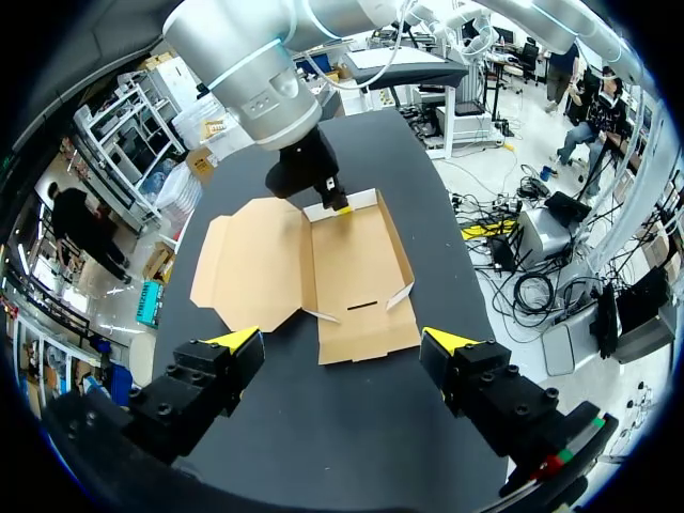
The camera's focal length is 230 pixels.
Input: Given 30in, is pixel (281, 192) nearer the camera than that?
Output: yes
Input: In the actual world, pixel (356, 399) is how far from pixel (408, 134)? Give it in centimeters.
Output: 60.2cm
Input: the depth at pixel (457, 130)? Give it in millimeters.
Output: 1443mm
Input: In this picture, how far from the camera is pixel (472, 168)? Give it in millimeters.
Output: 1444mm
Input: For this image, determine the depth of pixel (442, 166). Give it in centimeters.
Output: 150.9cm
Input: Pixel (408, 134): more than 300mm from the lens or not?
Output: yes
